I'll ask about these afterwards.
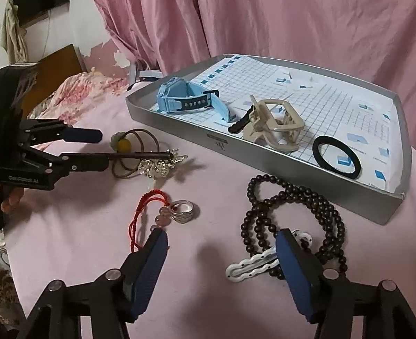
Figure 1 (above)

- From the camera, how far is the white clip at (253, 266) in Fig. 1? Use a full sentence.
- From where the picture was taken, the white clip at (253, 266) in Fig. 1 is about 0.119 meters away.
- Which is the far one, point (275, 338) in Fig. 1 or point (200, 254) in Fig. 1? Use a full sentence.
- Given point (275, 338) in Fig. 1 and point (200, 254) in Fig. 1, the farther one from the lens is point (200, 254) in Fig. 1.
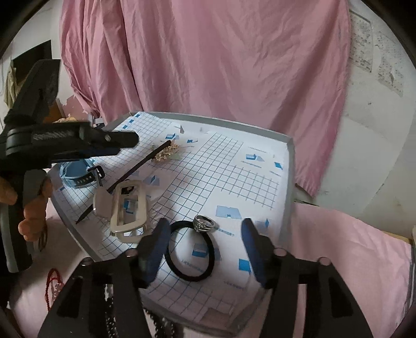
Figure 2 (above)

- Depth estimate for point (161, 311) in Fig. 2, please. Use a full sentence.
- Point (161, 311) in Fig. 2 sits 0.077 meters from the camera.
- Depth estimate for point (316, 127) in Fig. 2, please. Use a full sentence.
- Relative to the camera, point (316, 127) in Fig. 2 sits at a depth of 0.487 meters.
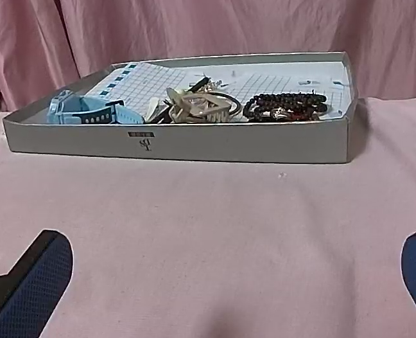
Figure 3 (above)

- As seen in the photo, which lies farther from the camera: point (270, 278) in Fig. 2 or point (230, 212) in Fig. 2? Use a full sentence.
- Of point (270, 278) in Fig. 2 and point (230, 212) in Fig. 2, the more distant from the viewpoint is point (230, 212) in Fig. 2.
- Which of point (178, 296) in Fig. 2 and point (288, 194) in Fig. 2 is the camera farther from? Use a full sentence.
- Given point (178, 296) in Fig. 2 and point (288, 194) in Fig. 2, the farther one from the lens is point (288, 194) in Fig. 2.
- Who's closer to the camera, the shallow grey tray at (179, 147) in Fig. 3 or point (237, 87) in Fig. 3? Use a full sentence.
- Between the shallow grey tray at (179, 147) in Fig. 3 and point (237, 87) in Fig. 3, the one closer to the camera is the shallow grey tray at (179, 147) in Fig. 3.
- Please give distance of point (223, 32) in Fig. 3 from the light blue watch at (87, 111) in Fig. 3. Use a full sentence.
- A straight line from point (223, 32) in Fig. 3 to the light blue watch at (87, 111) in Fig. 3 would be 0.601 meters long.
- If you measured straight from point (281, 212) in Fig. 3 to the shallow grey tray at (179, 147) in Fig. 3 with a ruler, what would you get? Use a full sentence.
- The distance from point (281, 212) in Fig. 3 to the shallow grey tray at (179, 147) in Fig. 3 is 0.111 meters.
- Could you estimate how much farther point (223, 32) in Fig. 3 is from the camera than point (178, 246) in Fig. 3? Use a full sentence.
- Point (223, 32) in Fig. 3 sits deeper in the scene than point (178, 246) in Fig. 3, by 0.678 meters.
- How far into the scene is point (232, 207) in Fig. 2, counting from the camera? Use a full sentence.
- Measured from the camera, point (232, 207) in Fig. 2 is 0.163 meters away.
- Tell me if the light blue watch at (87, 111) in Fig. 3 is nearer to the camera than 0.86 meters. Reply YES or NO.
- YES.
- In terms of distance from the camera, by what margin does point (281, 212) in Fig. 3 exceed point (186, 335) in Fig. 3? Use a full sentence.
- The front-to-back separation from point (186, 335) in Fig. 3 back to point (281, 212) in Fig. 3 is 0.076 meters.
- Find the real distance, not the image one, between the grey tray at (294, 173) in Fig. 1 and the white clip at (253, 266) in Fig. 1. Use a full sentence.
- From the grey tray at (294, 173) in Fig. 1 to the white clip at (253, 266) in Fig. 1 it is 0.078 meters.
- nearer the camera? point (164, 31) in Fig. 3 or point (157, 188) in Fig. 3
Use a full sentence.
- Between point (164, 31) in Fig. 3 and point (157, 188) in Fig. 3, the one that comes first in depth is point (157, 188) in Fig. 3.
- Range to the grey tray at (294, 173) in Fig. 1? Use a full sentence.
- The distance from the camera to the grey tray at (294, 173) in Fig. 1 comes out to 0.155 meters.
